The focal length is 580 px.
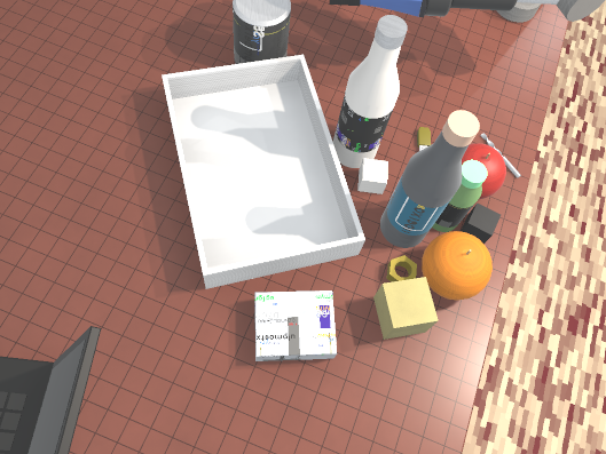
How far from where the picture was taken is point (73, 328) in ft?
2.138

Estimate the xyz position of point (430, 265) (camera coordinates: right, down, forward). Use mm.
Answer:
(145, 45, 663)

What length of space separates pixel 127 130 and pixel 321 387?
40.8cm

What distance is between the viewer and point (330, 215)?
73.3 cm

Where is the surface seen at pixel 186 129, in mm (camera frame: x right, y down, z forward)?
(-154, -128, 766)

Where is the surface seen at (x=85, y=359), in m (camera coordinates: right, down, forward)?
(-0.165, 0.101, 0.448)

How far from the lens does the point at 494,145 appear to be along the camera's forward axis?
0.796 m

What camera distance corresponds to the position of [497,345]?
163.0 centimetres

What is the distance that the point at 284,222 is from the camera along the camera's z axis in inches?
28.49

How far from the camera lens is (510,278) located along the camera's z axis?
171.8 centimetres

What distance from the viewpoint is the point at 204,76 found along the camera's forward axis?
0.758 m

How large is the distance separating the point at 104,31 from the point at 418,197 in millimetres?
519

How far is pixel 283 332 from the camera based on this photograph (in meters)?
0.642

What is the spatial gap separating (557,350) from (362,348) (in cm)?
118.6

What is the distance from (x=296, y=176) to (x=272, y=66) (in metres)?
0.155

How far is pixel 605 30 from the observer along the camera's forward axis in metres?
2.178
